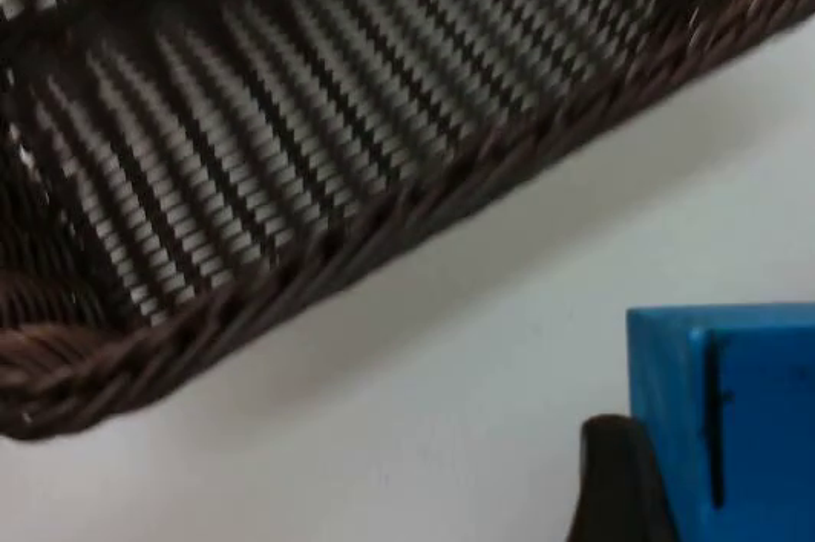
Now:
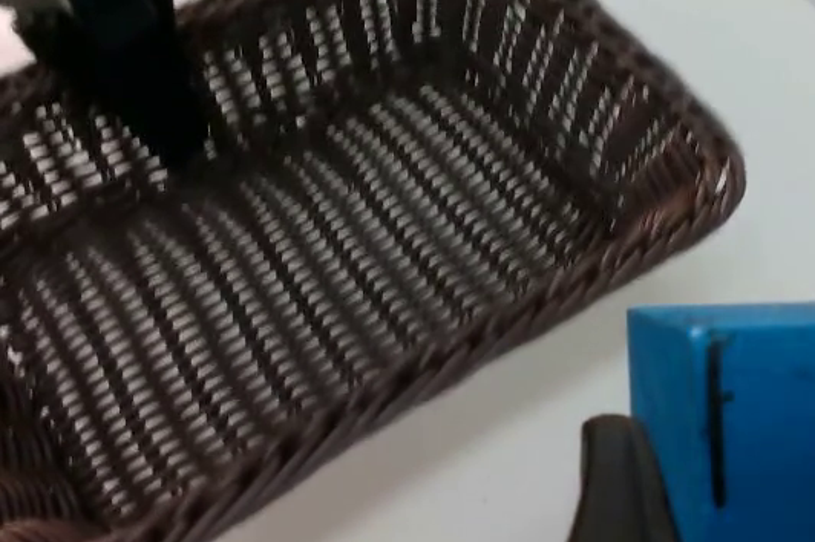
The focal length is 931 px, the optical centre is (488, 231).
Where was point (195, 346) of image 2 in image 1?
[225, 149]
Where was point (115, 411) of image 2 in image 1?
[140, 216]
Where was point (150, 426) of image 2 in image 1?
[180, 232]
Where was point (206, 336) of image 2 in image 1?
[236, 138]
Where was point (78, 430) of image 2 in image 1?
[101, 237]
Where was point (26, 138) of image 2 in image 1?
out of view
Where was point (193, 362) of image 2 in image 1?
[224, 165]
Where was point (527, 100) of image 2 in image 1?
out of view
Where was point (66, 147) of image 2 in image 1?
out of view
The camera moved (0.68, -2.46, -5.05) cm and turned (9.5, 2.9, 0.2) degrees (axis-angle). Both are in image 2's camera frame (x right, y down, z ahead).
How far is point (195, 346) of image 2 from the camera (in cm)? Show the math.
In image 1: (225, 149)
Lens distortion: small
Without the rotation = (225, 149) rotated by (-9.5, -2.9, -0.2) degrees = (173, 305)
Disparity in y = 305 - 346 = -41 px
Pixels from centre = 305 - 231 = 74 px
Depth = (focal length · move down - pixels from centre · move ahead) / disparity = (931 · (-2.46) - 74 · (-5.05)) / (-41) = (-2290.26 - (-373.7)) / (-41) = -1916.56 / (-41) = 46.7 cm
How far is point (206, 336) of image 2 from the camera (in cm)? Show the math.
In image 1: (236, 138)
Lens distortion: small
Without the rotation = (236, 138) rotated by (-9.5, -2.9, -0.2) degrees = (185, 294)
Disparity in y = 294 - 336 = -42 px
Pixels from centre = 294 - 231 = 63 px
Depth = (focal length · move down - pixels from centre · move ahead) / disparity = (931 · (-2.46) - 63 · (-5.05)) / (-42) = (-2290.26 - (-318.15)) / (-42) = -1972.11 / (-42) = 47.0 cm
